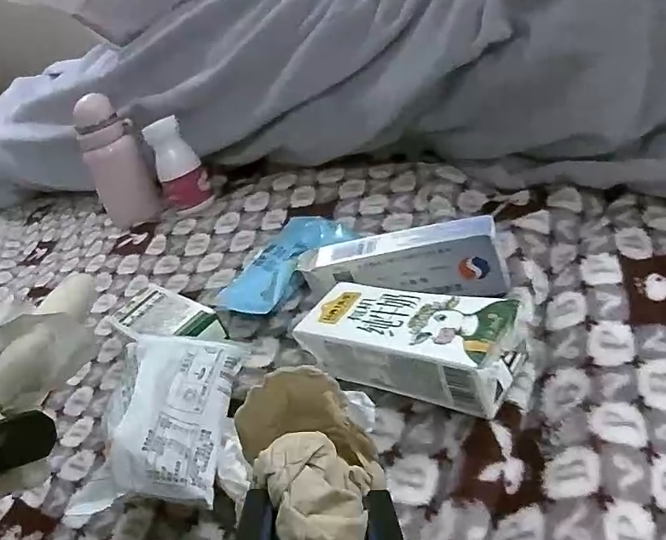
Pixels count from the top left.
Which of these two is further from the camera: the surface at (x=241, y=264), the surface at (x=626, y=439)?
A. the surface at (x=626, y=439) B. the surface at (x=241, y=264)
B.
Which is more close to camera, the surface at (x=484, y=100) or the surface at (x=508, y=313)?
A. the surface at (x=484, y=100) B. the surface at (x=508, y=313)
B.
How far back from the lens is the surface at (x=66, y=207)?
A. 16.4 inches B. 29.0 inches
B.
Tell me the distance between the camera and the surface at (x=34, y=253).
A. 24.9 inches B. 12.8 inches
A.
